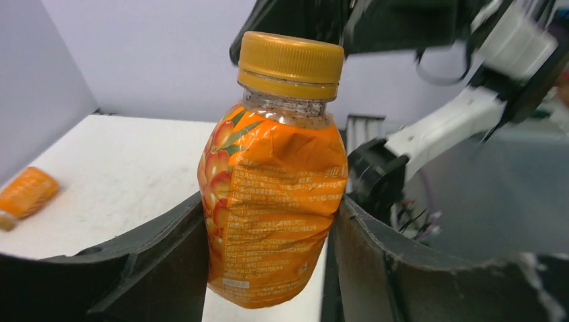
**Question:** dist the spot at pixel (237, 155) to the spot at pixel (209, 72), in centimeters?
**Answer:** Somewhere around 68.2 cm.

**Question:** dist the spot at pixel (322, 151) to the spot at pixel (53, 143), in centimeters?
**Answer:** Somewhere around 86.4 cm.

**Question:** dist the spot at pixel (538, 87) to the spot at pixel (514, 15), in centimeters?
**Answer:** Somewhere around 15.9 cm.

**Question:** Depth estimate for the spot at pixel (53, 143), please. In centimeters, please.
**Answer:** That's 73.0 cm.

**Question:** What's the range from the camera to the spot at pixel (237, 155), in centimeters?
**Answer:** 10.0 cm, roughly.

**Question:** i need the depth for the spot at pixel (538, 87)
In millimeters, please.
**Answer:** Depth: 416 mm.

